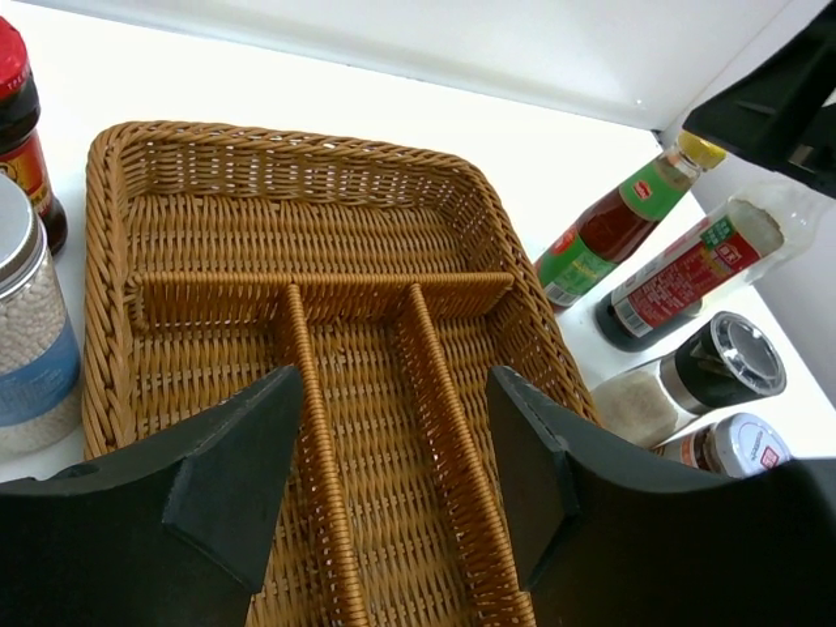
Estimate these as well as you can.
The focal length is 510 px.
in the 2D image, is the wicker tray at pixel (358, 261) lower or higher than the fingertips Higher
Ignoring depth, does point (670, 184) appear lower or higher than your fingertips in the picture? Higher
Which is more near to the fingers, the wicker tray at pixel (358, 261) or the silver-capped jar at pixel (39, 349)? The silver-capped jar
